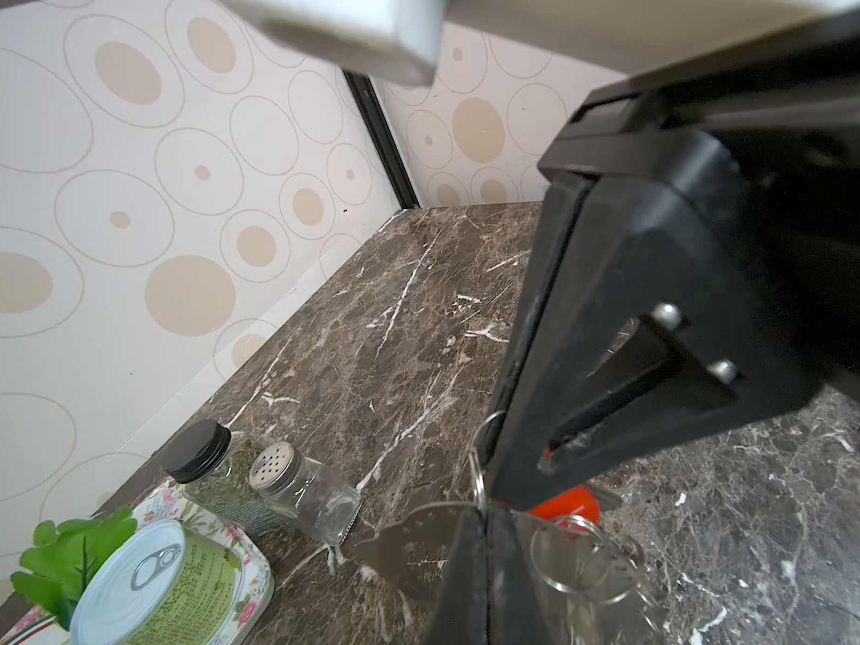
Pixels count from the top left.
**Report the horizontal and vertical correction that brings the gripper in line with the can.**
Left: 8 inches, down: 7 inches

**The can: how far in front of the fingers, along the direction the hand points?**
Approximately 3 inches

